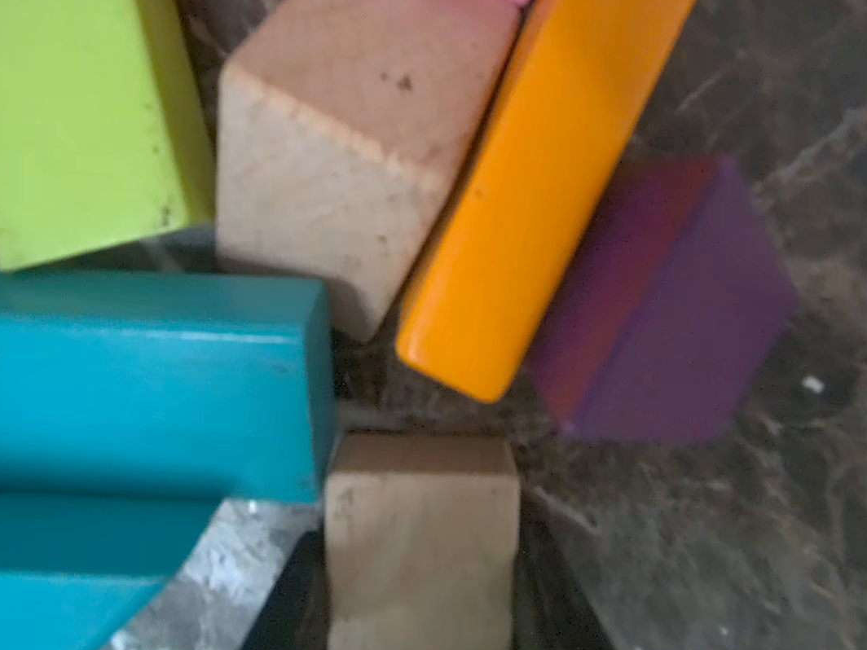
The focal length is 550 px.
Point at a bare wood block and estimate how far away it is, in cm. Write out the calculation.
Position in the image: (358, 86)
Endpoints: (228, 60), (454, 180)
Size in pixels = √((454 - 228)² + (180 - 60)²) = 256 px
Actual size ≈ 2.9 cm
Distance from the camera = focal length · actual size / size in pixels = 550 · 2.9 / 256 = 6.2 cm
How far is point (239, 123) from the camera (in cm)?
6.6
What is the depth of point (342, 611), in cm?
8.3
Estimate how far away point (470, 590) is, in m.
0.084
